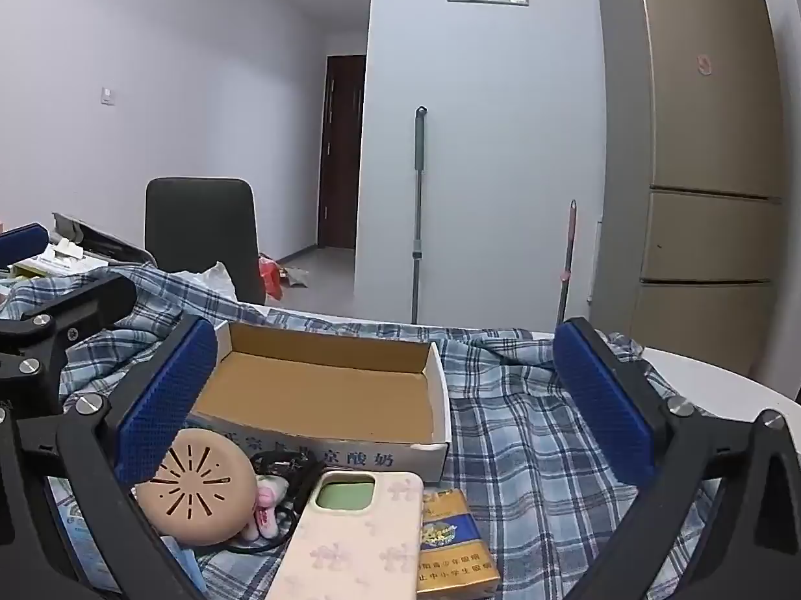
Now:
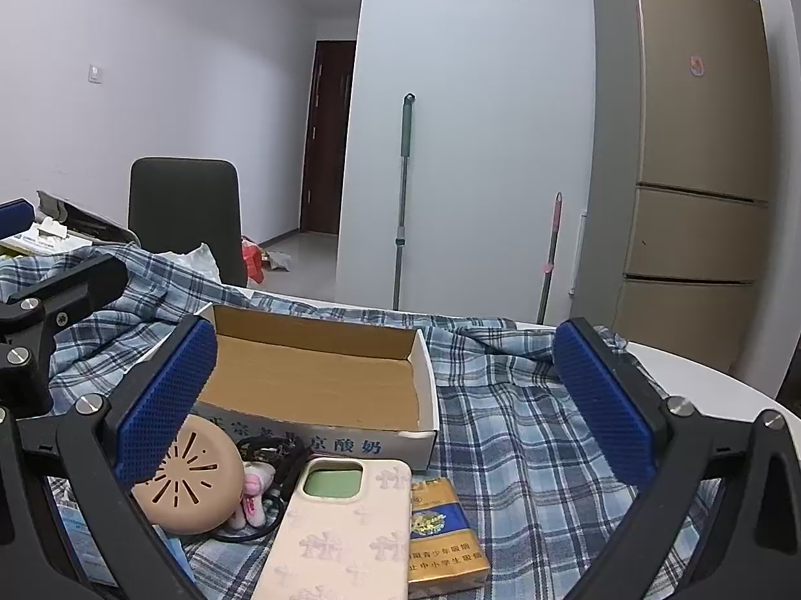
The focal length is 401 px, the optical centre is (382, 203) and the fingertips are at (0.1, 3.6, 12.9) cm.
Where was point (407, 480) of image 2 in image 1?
[419, 491]
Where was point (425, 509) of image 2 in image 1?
[437, 520]
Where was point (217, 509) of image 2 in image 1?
[230, 521]
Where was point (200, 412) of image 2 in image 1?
[213, 427]
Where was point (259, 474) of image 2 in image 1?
[272, 487]
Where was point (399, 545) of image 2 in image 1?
[408, 555]
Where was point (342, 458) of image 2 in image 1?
[355, 471]
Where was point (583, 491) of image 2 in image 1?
[596, 500]
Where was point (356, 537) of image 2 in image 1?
[367, 548]
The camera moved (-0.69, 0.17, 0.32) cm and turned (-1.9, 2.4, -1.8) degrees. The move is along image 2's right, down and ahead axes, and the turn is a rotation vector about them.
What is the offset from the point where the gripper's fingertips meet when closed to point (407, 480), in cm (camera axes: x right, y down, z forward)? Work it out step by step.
In image 1: (419, 491)
Lens distortion: large, but it mostly cancels out here
Without the rotation = (419, 491) rotated by (1.9, -2.4, 1.8) degrees = (393, 471)
Disparity in x = 393 - 407 = -14 px
Pixels from centre = 393 - 382 = 11 px
Depth = (focal length × move right - pixels from centre × move ahead) / disparity = (401 × (-0.69) - 11 × 0.32) / (-14) = (-276.69 - 3.52) / (-14) = -280.21 / (-14) = 20.0 cm
Right of the camera ≈ 1.5 cm
Down from the camera ≈ 16.8 cm
Offset = (right, down, depth) - fingertips = (1.5, 16.8, 20.0) - (0.1, 3.6, 12.9) = (1.4, 13.2, 7.1) cm
Between the fingers? no
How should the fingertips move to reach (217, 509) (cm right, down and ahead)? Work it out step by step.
In image 1: (230, 521)
Lens distortion: too large to triangulate
Estimated depth ≈ 15.6 cm
Right of the camera ≈ -8.9 cm
Down from the camera ≈ 16.7 cm
Offset = (right, down, depth) - fingertips = (-8.9, 16.7, 15.6) - (0.1, 3.6, 12.9) = (-9.0, 13.1, 2.7) cm
Between the fingers? no
